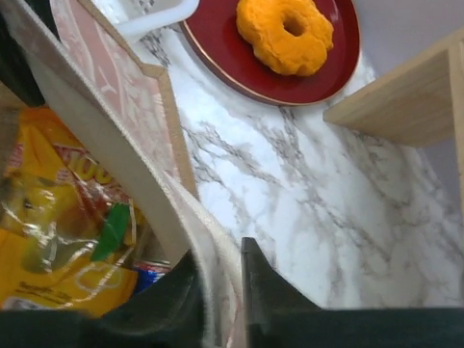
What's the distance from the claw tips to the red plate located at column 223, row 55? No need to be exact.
0.39 m
